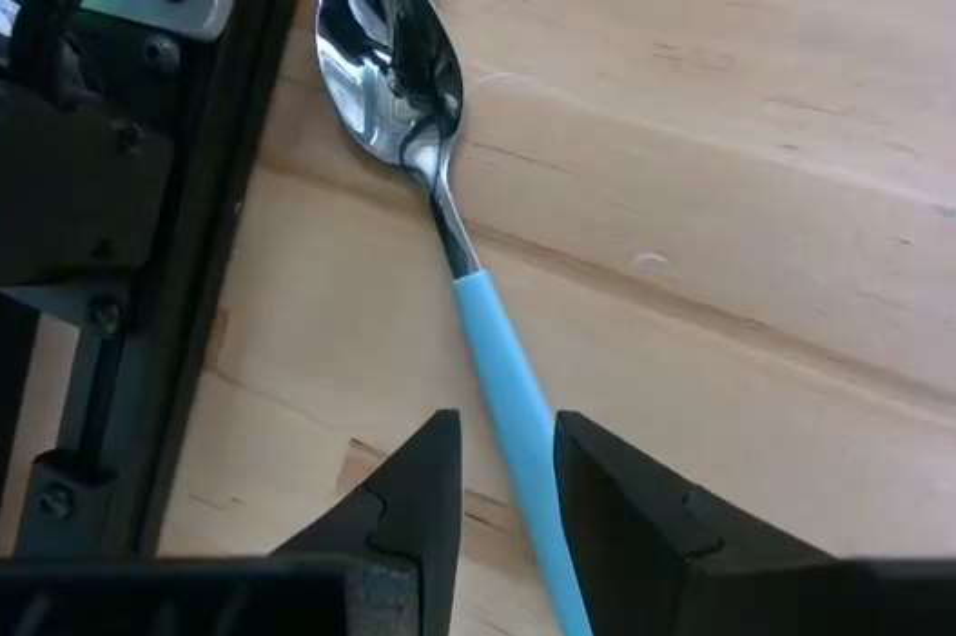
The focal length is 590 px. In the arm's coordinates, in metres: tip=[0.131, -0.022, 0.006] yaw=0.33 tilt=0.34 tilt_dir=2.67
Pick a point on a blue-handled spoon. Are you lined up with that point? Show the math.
Blue-handled spoon: pixel (494, 354)
Going straight down, the gripper lands at: (520, 413)
Error right in the image ≈ -0.006 m
Error up in the image ≈ 0.013 m
Image right, in the arm's axes = (cos(yaw), sin(yaw)) = (cos(0.33), sin(0.33)) = (0.946, 0.324)
Image up, in the arm's axes = (-sin(yaw), cos(yaw)) = (-0.324, 0.946)
Move = error right × image right + error up × image up = -0.006 × (0.946, 0.324) + 0.013 × (-0.324, 0.946) = (-0.010, 0.010) m
Goal = tip + move = (0.131, -0.022) + (-0.010, 0.010) = (0.121, -0.012) m
Distance to move = √((-0.010)² + 0.010²) = 0.014 m
Lined up (within 0.02 m)? 0.014 < 0.02, so yes
